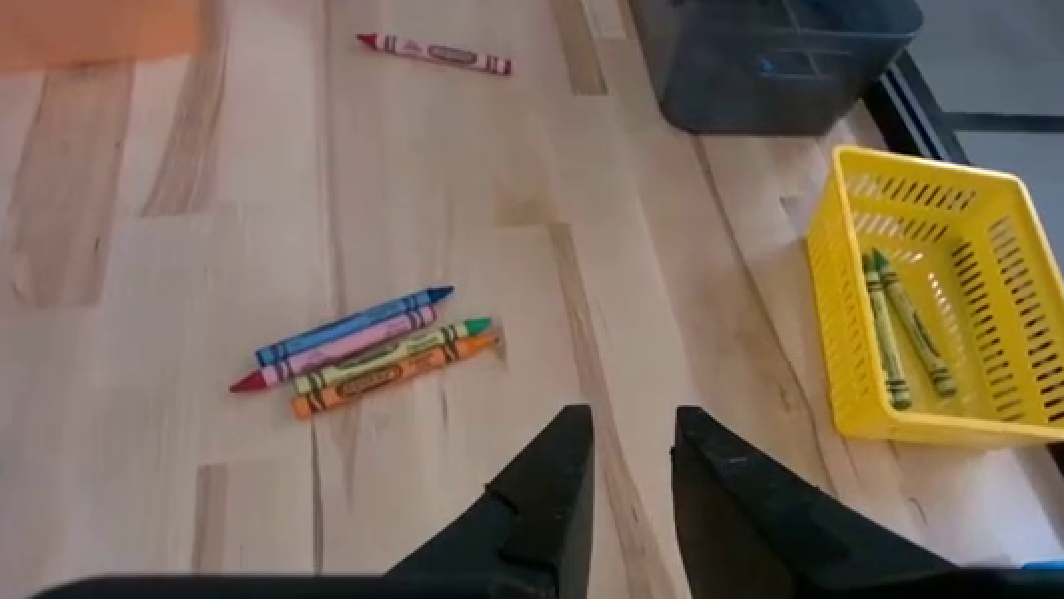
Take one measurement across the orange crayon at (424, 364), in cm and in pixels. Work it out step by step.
Real size: about 9.3 cm
Endpoints: (294, 410), (497, 339)
Size in the image = sqrt((497 - 294)^2 + (410 - 339)^2) = 215 px
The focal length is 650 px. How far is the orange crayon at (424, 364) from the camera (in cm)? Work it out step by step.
Depth = focal length * real size / size in the image = 650 * 9.3 / 215 = 28.1 cm
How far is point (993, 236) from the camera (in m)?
0.353
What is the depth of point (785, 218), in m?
0.380
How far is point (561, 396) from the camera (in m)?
0.302
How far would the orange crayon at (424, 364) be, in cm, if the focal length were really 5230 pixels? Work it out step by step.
Depth = focal length * real size / size in the image = 5230 * 9.3 / 215 = 226.2 cm
